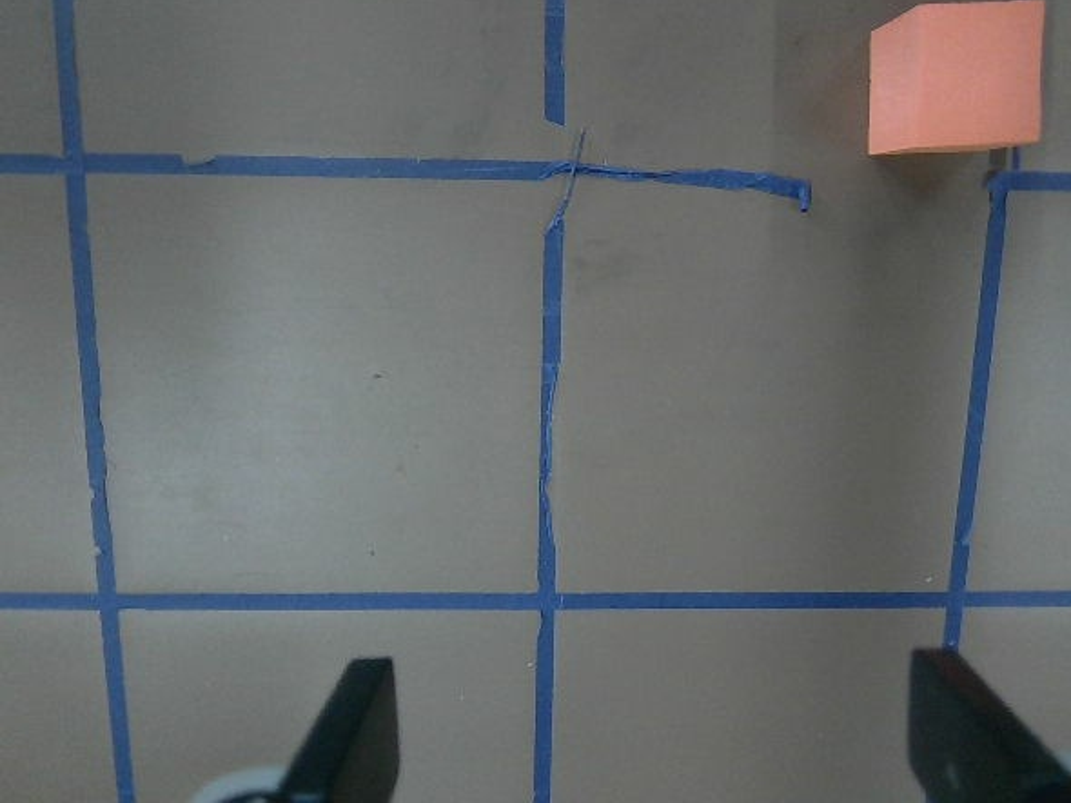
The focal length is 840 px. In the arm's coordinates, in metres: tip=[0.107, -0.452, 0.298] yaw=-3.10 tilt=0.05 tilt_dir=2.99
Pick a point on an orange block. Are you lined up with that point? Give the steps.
Orange block: at (953, 66)
Going straight down, the gripper lands at: (585, 414)
Offset right in the image ≈ 0.167 m
Offset up in the image ≈ 0.164 m
Image right, in the arm's axes = (cos(yaw), sin(yaw)) = (cos(-3.10), sin(-3.10)) = (-0.999, -0.042)
Image up, in the arm's axes = (-sin(yaw), cos(yaw)) = (0.042, -0.999)
Move = offset right × image right + offset up × image up = 0.167 × (-0.999, -0.042) + 0.164 × (0.042, -0.999) = (-0.160, -0.171) m
Goal = tip + move = (0.107, -0.452) + (-0.160, -0.171) = (-0.053, -0.623) m
Length of the move = √((-0.160)² + (-0.171)²) = 0.234 m
Lined up (within 0.02 m)? 0.234 ≥ 0.02, so no
